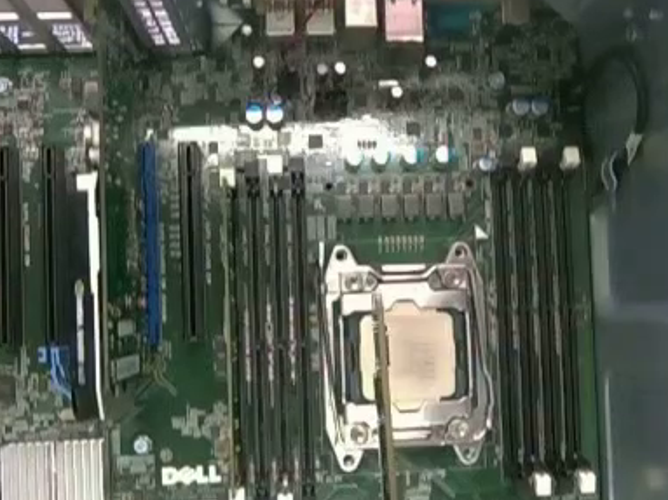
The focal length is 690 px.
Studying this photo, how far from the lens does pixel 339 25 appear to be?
315mm

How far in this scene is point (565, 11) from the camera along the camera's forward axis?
11.12 inches

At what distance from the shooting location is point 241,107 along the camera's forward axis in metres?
0.33

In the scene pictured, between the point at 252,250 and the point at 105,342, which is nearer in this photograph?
the point at 105,342

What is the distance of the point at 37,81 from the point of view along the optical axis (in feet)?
1.06

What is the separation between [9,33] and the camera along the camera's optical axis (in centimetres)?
30.0

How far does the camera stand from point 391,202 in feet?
1.04

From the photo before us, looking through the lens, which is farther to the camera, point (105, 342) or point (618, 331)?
point (618, 331)

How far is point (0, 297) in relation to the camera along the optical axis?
303 millimetres

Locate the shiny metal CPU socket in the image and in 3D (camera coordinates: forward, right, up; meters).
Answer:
(402, 356), at (0.310, 0.031, -0.048)

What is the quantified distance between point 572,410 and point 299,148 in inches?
6.96

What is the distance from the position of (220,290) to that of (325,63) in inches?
4.53

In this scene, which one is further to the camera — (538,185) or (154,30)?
(538,185)

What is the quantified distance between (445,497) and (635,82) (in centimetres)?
19.9

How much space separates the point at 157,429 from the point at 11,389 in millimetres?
67

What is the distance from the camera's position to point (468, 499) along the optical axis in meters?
0.31

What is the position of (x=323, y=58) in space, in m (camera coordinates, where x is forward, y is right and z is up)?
(0.328, -0.005, 0.089)

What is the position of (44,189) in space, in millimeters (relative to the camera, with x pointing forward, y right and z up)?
(314, -130, 27)
